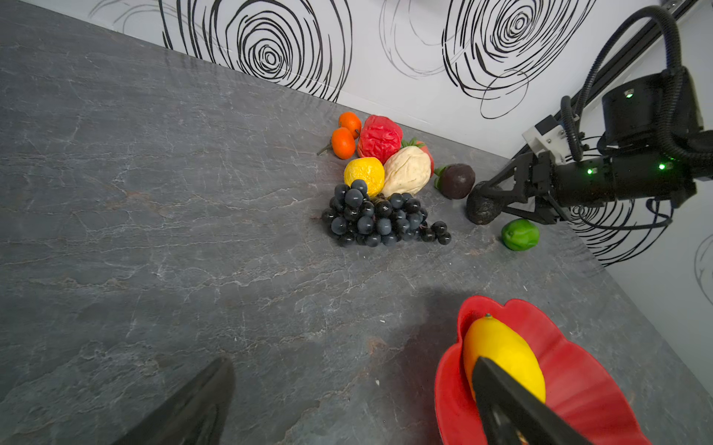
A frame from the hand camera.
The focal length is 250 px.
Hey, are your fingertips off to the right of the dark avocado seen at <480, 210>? no
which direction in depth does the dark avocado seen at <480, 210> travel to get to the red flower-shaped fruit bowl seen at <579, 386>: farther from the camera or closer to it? closer
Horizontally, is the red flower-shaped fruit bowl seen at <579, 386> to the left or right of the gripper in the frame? right
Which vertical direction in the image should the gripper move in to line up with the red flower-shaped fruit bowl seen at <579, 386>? down
